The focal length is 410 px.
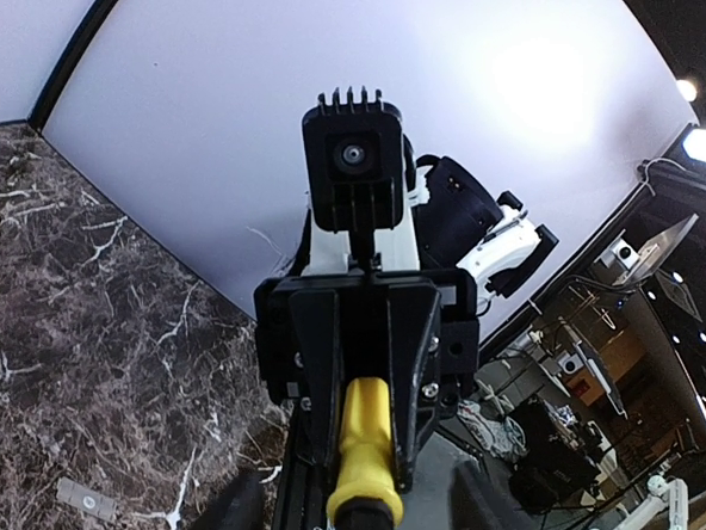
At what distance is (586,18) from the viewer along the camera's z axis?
0.575m

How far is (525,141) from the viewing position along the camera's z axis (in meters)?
0.665

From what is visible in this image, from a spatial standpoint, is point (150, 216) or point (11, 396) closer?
point (11, 396)

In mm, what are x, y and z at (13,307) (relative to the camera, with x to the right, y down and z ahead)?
(-377, 47, 345)

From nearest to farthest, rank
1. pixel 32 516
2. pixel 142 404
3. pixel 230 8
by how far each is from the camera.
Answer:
pixel 32 516 → pixel 142 404 → pixel 230 8

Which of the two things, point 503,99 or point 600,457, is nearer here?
point 503,99

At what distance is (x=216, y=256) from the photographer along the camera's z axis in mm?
742

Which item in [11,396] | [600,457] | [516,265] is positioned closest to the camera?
[11,396]

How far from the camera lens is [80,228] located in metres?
0.523

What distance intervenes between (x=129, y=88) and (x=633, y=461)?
17.794 ft

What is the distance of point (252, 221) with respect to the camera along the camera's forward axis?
0.720 meters

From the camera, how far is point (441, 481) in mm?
727

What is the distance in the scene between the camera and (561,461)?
2.839 metres

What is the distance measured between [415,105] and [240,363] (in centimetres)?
50.4

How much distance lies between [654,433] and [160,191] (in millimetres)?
5345

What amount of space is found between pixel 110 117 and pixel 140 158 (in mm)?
106

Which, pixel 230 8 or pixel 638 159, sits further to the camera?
pixel 638 159

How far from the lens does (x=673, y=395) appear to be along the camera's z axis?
144.36 inches

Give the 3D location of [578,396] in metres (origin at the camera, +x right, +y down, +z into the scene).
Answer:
(2.651, 1.538, 4.129)

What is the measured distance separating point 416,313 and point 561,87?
26.93 inches

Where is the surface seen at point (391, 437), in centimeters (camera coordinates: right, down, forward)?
(1.1, 4.9, 10.8)

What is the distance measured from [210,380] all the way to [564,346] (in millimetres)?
738

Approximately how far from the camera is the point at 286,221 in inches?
28.29
